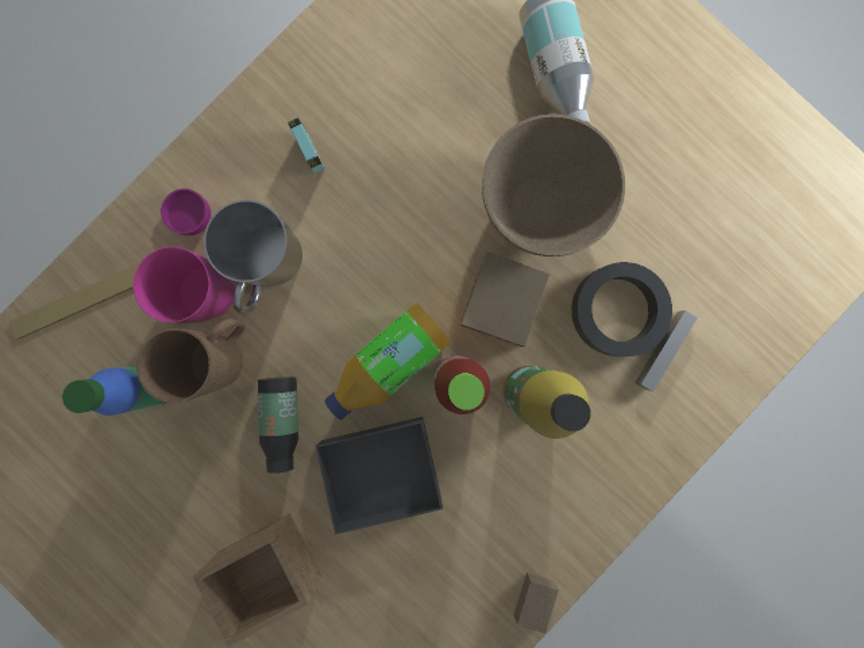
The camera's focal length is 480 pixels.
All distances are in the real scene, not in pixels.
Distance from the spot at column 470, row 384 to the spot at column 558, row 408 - 75 millimeters
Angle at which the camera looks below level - 88°
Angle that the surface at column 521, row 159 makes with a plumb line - 40°
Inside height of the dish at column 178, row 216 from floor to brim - 11 millimeters
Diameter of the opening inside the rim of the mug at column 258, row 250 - 82 millimeters
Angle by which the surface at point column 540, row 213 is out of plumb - 90°
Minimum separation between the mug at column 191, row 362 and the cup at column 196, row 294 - 7 millimeters
